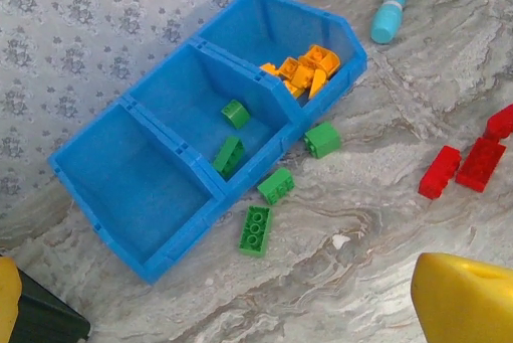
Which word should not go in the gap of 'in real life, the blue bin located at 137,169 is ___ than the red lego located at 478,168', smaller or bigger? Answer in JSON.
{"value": "smaller"}
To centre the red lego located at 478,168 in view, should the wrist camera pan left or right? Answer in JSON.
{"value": "right"}
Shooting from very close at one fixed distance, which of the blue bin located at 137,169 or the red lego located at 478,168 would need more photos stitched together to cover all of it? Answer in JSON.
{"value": "the blue bin"}
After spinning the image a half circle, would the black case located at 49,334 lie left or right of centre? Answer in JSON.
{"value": "right"}
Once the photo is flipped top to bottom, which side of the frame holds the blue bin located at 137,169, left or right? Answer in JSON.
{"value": "left"}
